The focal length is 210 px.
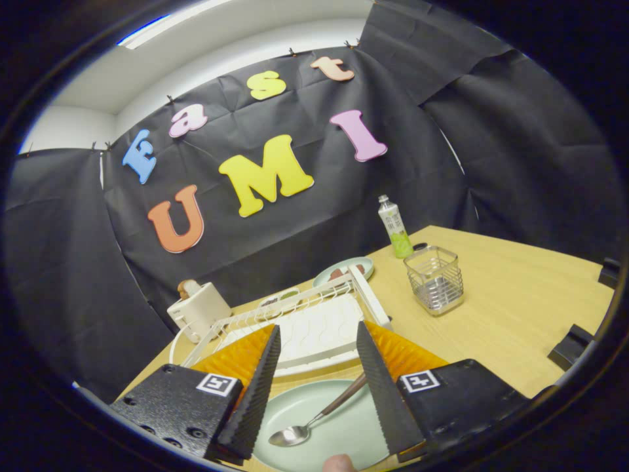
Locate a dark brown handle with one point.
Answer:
(342, 398)

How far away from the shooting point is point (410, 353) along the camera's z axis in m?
0.087

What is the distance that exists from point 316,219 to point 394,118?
2.282 ft

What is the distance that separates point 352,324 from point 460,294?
20.7 cm

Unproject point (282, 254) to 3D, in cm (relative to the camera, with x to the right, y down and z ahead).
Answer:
(-13.3, 8.6, 87.6)

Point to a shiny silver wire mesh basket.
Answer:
(434, 278)

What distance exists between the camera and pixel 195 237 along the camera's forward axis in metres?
0.847

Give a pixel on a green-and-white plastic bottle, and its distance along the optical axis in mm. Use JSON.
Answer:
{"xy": [395, 226], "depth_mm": 576}

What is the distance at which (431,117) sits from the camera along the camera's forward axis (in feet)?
2.559

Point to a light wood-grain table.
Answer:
(514, 308)

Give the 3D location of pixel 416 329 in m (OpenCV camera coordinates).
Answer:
(0.159, 0.166, 0.270)

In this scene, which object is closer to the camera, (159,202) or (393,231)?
(393,231)

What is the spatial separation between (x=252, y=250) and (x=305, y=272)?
25.1 cm

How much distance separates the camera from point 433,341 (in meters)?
0.223

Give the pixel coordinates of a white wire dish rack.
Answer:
(312, 328)

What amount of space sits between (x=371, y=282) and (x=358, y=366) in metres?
0.310

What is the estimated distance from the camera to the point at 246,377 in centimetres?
7.3

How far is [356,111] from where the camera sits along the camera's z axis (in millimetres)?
824

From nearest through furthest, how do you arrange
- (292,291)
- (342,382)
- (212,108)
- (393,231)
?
(342,382)
(393,231)
(292,291)
(212,108)

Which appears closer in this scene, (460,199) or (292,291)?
(292,291)

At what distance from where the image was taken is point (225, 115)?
2.644ft

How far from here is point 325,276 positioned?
0.691m

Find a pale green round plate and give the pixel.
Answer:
(344,429)
